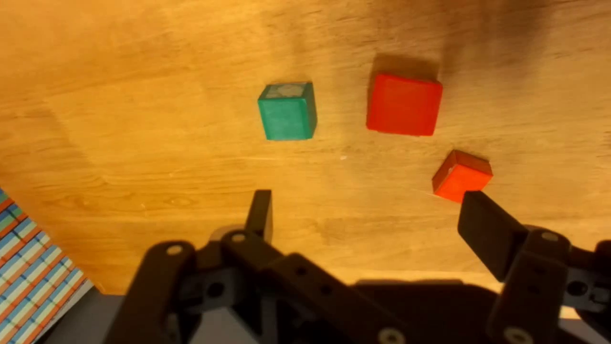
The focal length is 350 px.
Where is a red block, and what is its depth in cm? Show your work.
Position in the image: (406, 98)
Edge pixels: (370, 101), (438, 111)
Size in pixels = sqrt((438 - 370)^2 + (111 - 101)^2) = 69 px
Actual size: about 4.0 cm
Depth = focal length * actual size / size in pixels = 350 * 4.0 / 69 = 20.3 cm
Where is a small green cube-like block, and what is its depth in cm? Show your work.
Position in the image: (287, 106)
Edge pixels: (285, 84), (289, 139)
Size in pixels = sqrt((289 - 285)^2 + (139 - 84)^2) = 55 px
Actual size: about 3.8 cm
Depth = focal length * actual size / size in pixels = 350 * 3.8 / 55 = 24.2 cm
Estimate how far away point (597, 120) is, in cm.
22.2
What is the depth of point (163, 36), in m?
0.24
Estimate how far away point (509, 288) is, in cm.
8.4
